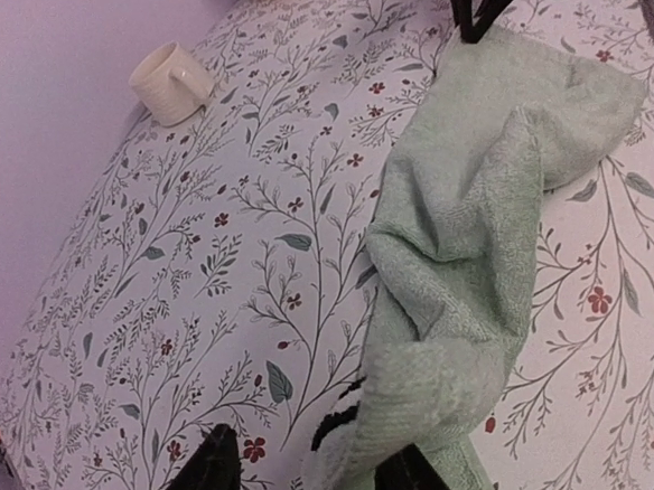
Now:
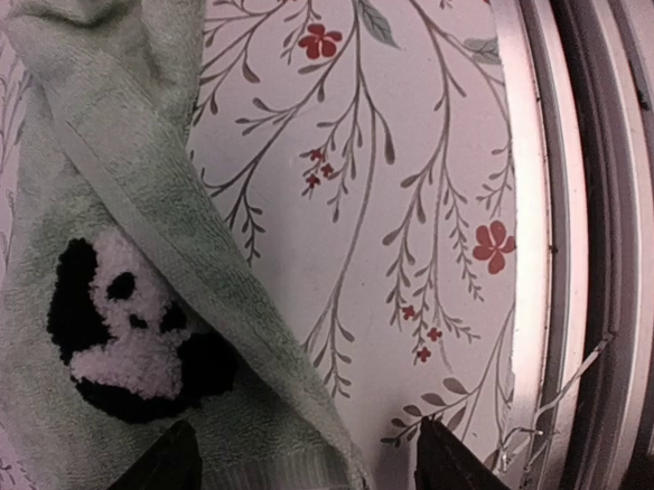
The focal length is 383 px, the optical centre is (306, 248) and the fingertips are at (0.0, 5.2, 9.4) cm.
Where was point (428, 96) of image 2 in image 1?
[649, 350]
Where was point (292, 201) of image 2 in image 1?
[569, 400]
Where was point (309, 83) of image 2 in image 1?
[590, 329]
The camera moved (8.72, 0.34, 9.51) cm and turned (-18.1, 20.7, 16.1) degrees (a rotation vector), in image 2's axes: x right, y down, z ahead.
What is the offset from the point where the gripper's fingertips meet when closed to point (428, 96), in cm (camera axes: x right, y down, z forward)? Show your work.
Match in image 1: (649, 350)
Lens distortion: too large to triangulate
Depth ≈ 11.5 cm
Right of the camera ≈ 4.0 cm
Down from the camera ≈ -5.0 cm
From the fingertips = (right, down, depth) − fingertips = (4.0, -5.0, 11.5) − (0.0, 5.2, 9.4) = (4.0, -10.2, 2.1) cm
Would the fingertips close on that exact spot? no
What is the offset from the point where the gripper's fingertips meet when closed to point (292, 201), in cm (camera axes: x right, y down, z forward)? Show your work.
Match in image 1: (569, 400)
Lens distortion: too large to triangulate
Depth ≈ 12.1 cm
Right of the camera = (x − centre x) × depth ÷ focal length = (292 − 306) × 12.1 ÷ 383 = -0.4 cm
Down from the camera = (y − centre y) × depth ÷ focal length = (201 − 248) × 12.1 ÷ 383 = -1.5 cm
From the fingertips = (right, down, depth) − fingertips = (-0.4, -1.5, 12.1) − (0.0, 5.2, 9.4) = (-0.4, -6.7, 2.7) cm
Would the fingertips close on that exact spot? no
